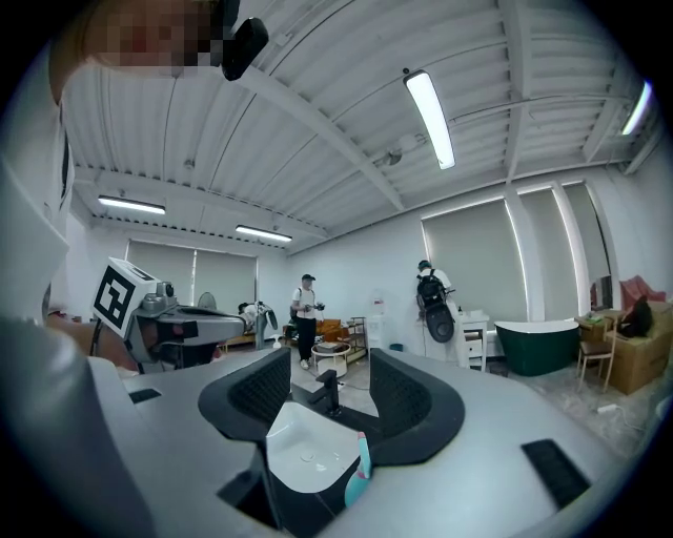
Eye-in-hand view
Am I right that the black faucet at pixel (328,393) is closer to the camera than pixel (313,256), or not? yep
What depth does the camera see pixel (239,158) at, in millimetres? 1472 millimetres
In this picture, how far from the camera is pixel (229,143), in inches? 48.9 inches
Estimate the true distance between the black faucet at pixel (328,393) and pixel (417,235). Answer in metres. 2.837 metres
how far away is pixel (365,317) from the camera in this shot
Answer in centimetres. 309.6 centimetres
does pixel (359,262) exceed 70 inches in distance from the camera yep
